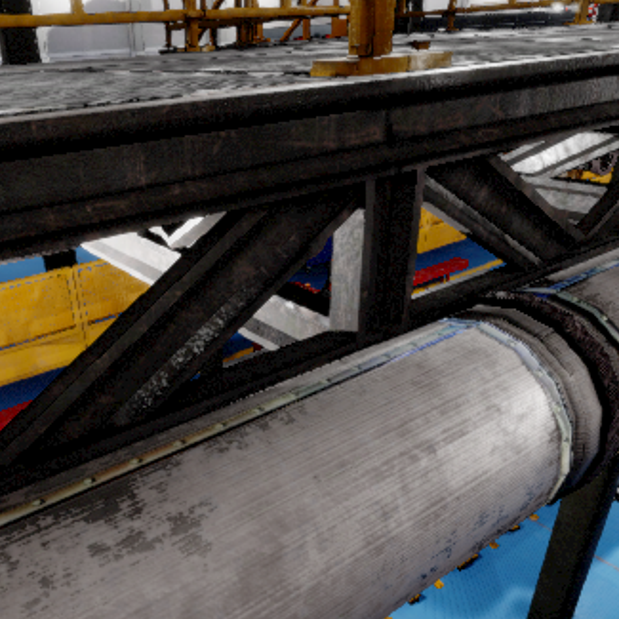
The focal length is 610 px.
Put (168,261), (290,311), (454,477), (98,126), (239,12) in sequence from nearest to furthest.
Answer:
(98,126), (454,477), (290,311), (168,261), (239,12)

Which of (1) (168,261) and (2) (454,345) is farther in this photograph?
(1) (168,261)

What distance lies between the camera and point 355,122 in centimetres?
144

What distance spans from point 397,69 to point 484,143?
40 centimetres

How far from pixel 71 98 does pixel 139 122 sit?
0.28 meters

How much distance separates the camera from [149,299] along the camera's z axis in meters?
1.20

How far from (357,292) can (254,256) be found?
1.07ft

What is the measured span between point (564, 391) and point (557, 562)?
2818mm

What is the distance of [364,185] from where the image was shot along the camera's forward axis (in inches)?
57.8

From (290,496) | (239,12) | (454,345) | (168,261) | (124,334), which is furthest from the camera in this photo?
(239,12)

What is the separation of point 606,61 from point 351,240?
38.8 inches

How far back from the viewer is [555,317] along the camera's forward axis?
1.43 m

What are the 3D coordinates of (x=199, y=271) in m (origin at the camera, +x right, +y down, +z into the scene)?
(-0.23, -0.07, 1.24)

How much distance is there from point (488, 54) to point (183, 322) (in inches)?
57.7

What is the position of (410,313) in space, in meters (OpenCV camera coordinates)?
(0.27, 0.02, 1.79)

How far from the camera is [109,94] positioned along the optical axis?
128 centimetres

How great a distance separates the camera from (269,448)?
96 centimetres

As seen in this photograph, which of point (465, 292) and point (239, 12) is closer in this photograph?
point (465, 292)

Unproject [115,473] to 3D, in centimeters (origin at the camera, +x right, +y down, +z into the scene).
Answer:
(-30, 25, 88)

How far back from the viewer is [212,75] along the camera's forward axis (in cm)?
179

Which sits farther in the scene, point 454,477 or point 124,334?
point 124,334

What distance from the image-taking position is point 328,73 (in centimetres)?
141

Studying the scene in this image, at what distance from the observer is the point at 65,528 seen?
77 centimetres
